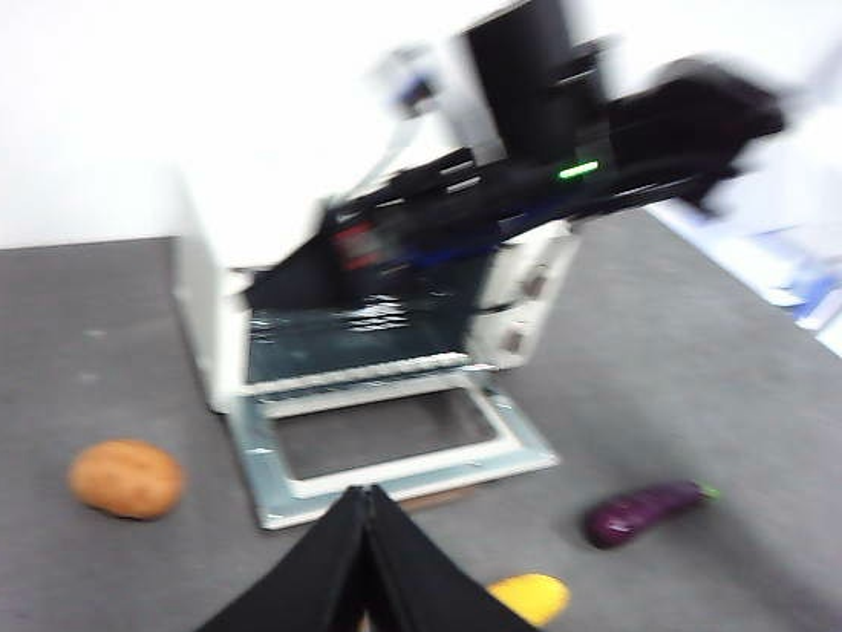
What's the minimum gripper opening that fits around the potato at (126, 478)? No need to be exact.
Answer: ~65 mm.
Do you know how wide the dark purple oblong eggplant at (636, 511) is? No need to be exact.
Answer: ~35 mm.
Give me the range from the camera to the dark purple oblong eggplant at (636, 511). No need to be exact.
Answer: ~652 mm.
